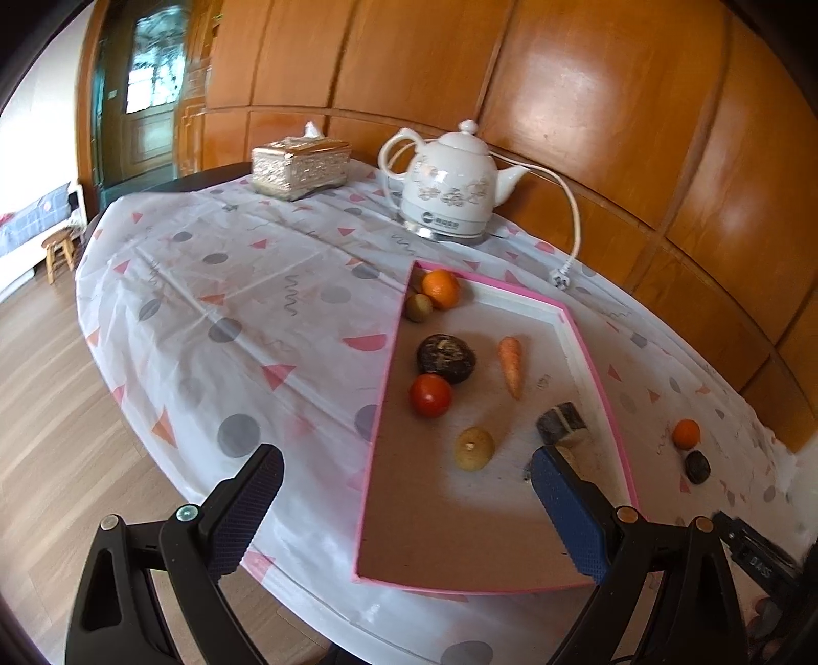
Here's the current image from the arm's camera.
**Question:** If the photo is rotated 90 degrees clockwise, which ends up farther right: the red tomato at 431,395 or the orange at 440,288?
**Answer:** The orange

**Question:** Suppose the carrot and the white kettle traded spots. Would the carrot then be nearer the camera than the white kettle?
**Answer:** No

